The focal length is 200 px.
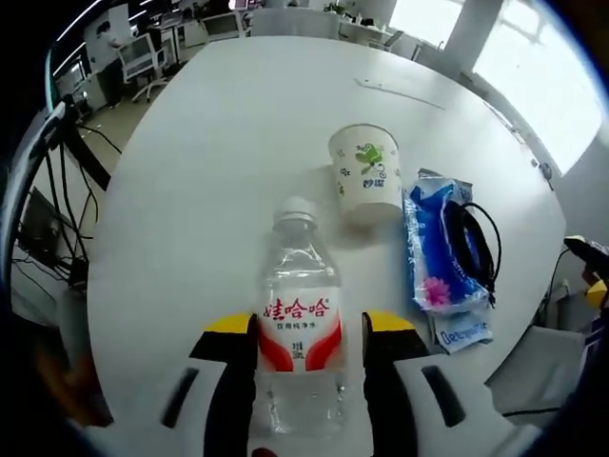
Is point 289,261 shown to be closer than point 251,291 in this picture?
Yes

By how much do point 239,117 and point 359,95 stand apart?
232 millimetres

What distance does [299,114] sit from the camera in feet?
0.848

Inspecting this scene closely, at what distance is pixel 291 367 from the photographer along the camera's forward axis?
8.3 cm

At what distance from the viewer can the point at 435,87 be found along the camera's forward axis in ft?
1.699

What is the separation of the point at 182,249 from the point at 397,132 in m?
0.332

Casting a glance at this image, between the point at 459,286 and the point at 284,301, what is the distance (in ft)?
0.492

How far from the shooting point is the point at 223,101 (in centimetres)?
26.0

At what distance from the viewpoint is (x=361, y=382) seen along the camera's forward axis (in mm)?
124

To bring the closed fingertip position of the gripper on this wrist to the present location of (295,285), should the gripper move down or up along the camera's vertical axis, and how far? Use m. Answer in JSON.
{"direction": "up", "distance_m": 0.021}

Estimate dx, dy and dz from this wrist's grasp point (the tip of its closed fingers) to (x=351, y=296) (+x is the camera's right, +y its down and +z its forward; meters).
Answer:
(0.037, 0.007, 0.033)

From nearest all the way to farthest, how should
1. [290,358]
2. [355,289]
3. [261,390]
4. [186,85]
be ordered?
[290,358] → [261,390] → [355,289] → [186,85]

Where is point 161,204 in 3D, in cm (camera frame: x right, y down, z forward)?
(-15.8, -2.4, 16.9)

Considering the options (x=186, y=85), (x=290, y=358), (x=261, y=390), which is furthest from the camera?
(x=186, y=85)

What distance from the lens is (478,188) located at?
0.260 metres

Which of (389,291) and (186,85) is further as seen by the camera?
(186,85)

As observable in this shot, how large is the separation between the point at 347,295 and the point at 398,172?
0.113 metres

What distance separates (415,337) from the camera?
0.066 m

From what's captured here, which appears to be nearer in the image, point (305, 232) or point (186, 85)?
point (305, 232)

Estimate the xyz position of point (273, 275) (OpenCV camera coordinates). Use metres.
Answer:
(-0.019, 0.025, 0.101)

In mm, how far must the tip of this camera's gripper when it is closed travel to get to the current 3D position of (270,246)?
64

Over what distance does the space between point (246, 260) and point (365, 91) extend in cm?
39.2

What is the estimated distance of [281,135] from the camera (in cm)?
23.1

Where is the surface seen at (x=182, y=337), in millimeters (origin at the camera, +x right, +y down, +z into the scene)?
(-105, 90, 121)

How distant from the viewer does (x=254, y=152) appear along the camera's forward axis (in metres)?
0.213

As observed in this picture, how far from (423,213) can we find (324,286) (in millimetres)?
140

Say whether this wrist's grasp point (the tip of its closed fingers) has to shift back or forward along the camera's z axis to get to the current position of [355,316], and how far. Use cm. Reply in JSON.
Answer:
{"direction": "forward", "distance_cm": 2.6}
